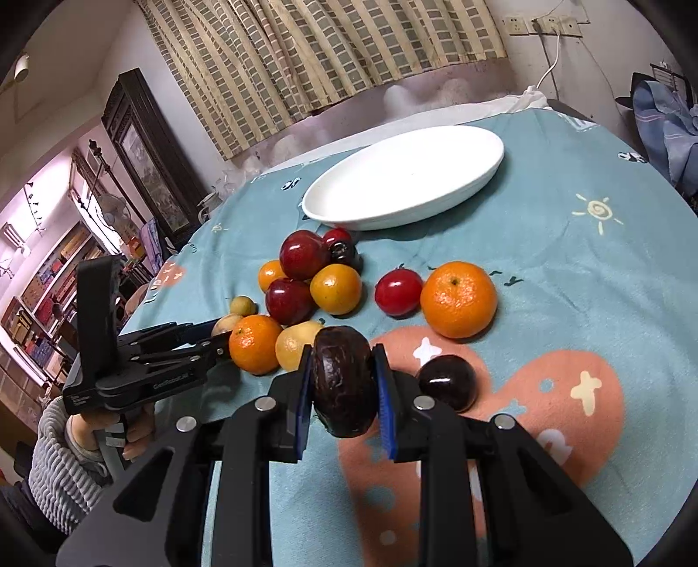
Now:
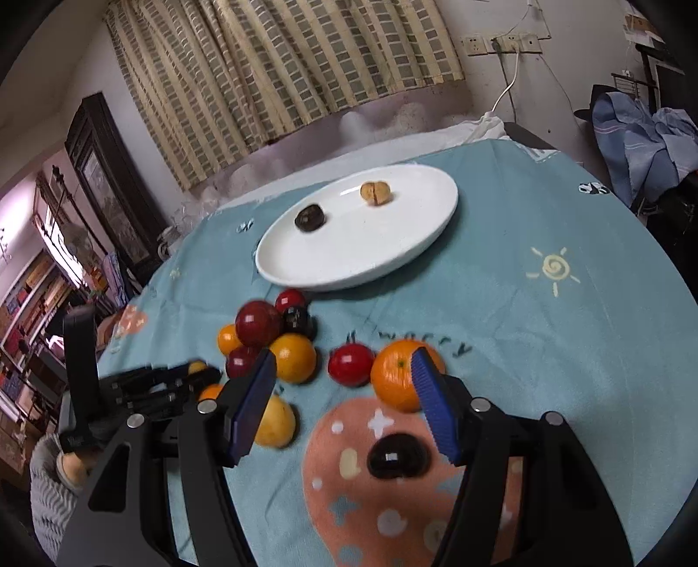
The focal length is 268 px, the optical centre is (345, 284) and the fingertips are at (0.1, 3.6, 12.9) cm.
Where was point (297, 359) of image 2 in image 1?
[343, 286]
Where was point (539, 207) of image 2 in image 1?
[582, 164]
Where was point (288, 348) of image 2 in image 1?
[333, 275]
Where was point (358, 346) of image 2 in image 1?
[408, 271]
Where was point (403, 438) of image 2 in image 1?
[454, 360]
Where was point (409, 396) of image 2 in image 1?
[462, 316]
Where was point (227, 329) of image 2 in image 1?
[269, 265]
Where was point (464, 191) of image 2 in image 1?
[510, 148]
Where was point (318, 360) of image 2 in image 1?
[364, 292]
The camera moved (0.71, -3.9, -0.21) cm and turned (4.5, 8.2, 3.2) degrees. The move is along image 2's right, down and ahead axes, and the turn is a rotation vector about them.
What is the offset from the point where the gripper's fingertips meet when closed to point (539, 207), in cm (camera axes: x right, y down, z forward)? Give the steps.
In image 1: (582, 164)
Lens distortion: too large to triangulate
Depth by eye ≈ 20.5 cm
Right of the camera ≈ 19.1 cm
Down from the camera ≈ -7.6 cm
Offset = (right, down, depth) − fingertips = (19.1, -7.6, 20.5) − (0.1, 3.6, 12.9) = (19.0, -11.2, 7.6) cm
Between the fingers? no
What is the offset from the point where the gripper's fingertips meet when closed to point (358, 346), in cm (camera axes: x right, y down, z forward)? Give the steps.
In image 1: (408, 271)
Lens distortion: small
With the camera's turn undone = (408, 271) rotated by (-4.5, -8.2, -3.2) degrees = (368, 290)
Parallax in y = 290 − 346 = -56 px
Pixels from centre = 290 − 284 = 6 px
Depth = (focal length × move down − pixels from centre × move ahead) ÷ parallax = (268 × (-3.9) − 6 × (-0.21)) ÷ (-56) = (-1045.2 − (-1.26)) ÷ (-56) = -1043.94 ÷ (-56) = 18.6 cm
Right of the camera = (x − centre x) × depth ÷ focal length = (358 − 345) × 18.6 ÷ 268 = 0.9 cm
Down from the camera = (y − centre y) × depth ÷ focal length = (346 − 284) × 18.6 ÷ 268 = 4.3 cm
Offset = (right, down, depth) − fingertips = (0.9, 4.3, 18.6) − (0.1, 3.6, 12.9) = (0.8, 0.7, 5.7) cm
Between the fingers? no
